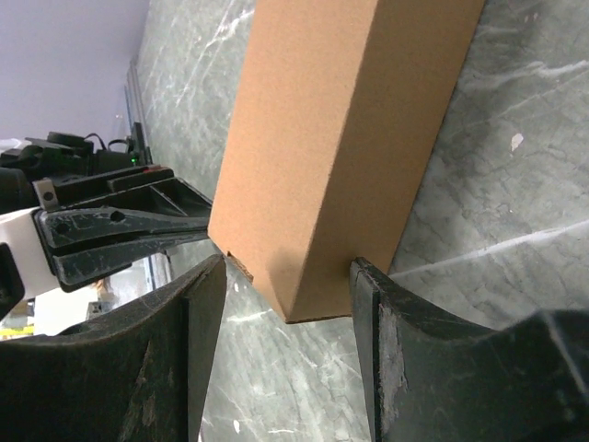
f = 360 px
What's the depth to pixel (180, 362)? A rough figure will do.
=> 10 centimeters.
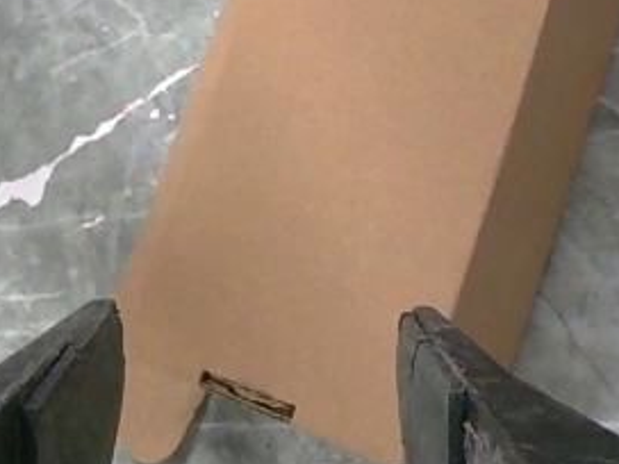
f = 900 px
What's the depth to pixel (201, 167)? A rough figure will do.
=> 25 centimeters.
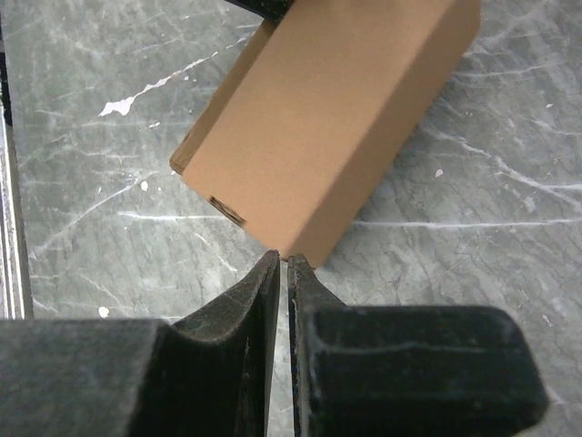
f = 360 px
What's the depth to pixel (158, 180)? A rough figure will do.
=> 29 centimeters.
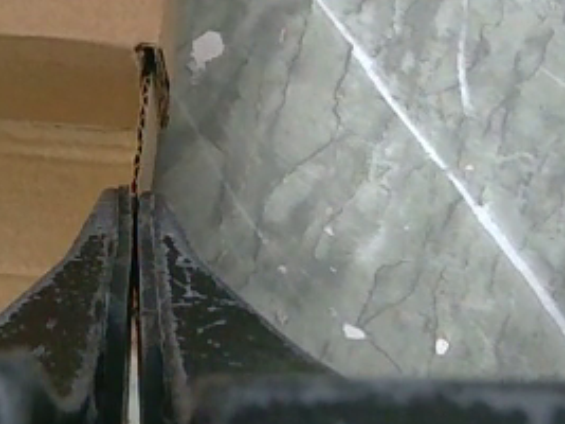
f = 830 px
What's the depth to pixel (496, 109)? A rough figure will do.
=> 19 centimeters.
